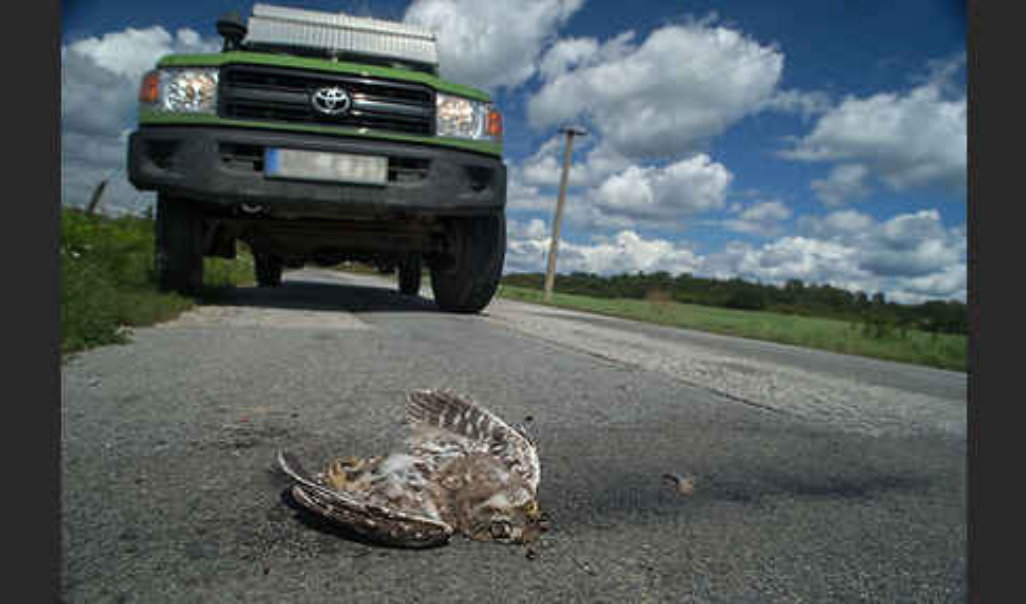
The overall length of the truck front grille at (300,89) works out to 0.92 m.
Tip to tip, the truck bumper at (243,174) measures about 1.61 m.
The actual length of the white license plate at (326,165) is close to 0.53 m.
